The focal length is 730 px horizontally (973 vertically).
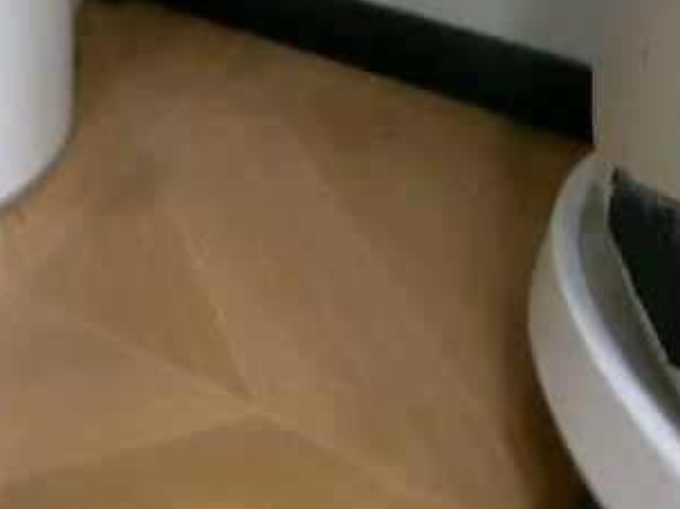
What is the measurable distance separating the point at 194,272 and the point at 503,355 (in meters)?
0.228

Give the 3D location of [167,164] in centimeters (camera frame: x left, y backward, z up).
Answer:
(15.6, -63.3, 6.0)

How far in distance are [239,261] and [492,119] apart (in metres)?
0.341

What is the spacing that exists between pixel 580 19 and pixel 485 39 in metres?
0.090

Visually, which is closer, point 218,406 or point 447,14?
point 218,406

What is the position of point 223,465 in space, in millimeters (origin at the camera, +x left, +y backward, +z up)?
(71, -433, -94)

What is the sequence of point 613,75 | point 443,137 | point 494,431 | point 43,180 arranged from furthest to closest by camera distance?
point 443,137 → point 43,180 → point 494,431 → point 613,75

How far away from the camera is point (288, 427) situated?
463 mm

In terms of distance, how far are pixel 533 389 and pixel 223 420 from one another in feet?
0.702

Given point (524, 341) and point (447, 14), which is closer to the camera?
point (524, 341)

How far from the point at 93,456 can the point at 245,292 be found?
0.515ft

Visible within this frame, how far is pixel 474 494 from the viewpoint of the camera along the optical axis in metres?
0.457

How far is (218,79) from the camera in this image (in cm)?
75.7

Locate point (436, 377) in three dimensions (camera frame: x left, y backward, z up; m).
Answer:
(-0.063, -0.516, -0.063)

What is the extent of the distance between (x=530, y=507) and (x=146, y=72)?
0.497 metres

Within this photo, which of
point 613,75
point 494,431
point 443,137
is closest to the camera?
point 613,75

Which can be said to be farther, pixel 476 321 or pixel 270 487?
pixel 476 321

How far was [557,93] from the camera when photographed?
777 millimetres

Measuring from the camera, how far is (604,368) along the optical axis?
1.261ft

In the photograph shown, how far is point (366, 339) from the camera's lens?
20.82 inches

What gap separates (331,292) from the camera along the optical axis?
21.82 inches

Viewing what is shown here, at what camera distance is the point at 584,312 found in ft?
1.344

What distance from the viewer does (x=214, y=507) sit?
0.413 m
